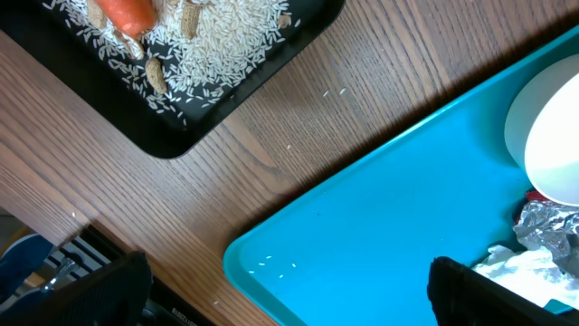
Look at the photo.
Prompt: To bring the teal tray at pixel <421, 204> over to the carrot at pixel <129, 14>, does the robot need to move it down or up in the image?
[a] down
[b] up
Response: [b] up

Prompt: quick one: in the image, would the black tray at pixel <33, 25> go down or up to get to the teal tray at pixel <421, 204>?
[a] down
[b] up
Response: [a] down

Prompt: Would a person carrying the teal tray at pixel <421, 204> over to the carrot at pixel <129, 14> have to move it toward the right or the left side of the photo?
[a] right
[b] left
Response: [b] left

